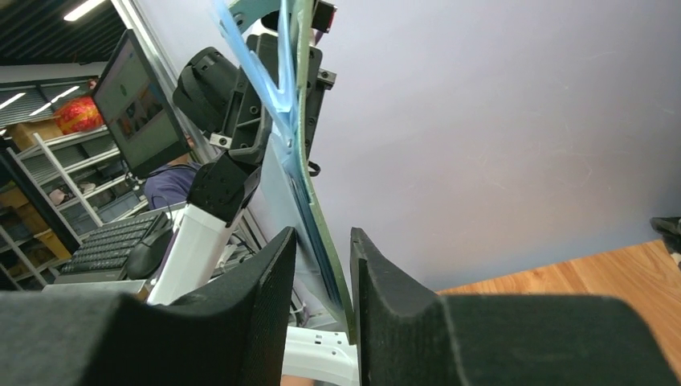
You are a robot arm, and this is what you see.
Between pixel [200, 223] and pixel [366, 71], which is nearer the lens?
Pixel [200, 223].

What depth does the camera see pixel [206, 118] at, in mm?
348 millimetres.

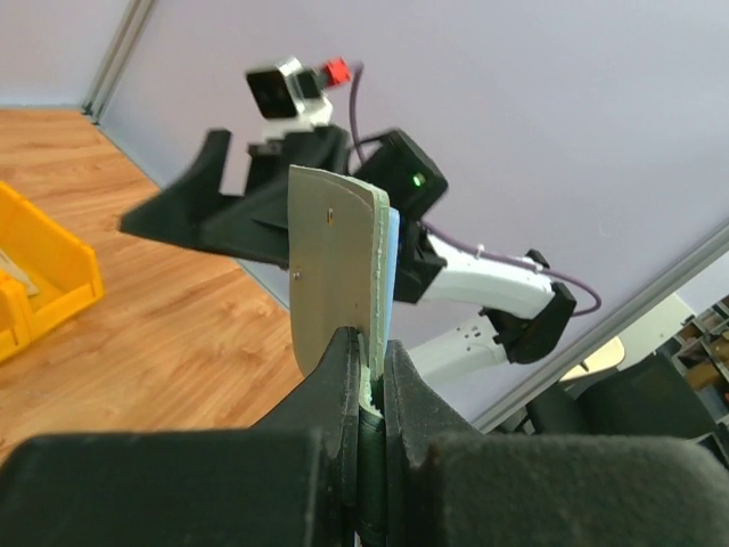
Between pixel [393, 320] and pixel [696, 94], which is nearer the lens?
Pixel [696, 94].

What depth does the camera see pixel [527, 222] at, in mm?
842 millimetres.

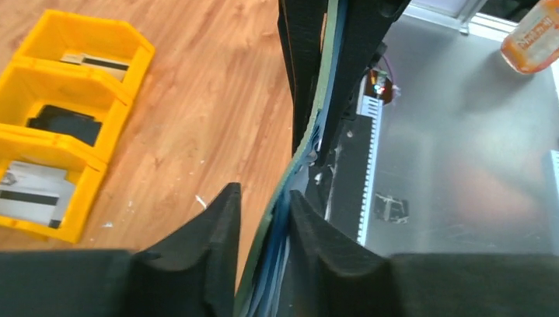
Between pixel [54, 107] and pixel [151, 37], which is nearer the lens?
Pixel [54, 107].

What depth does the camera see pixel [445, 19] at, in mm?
806 millimetres.

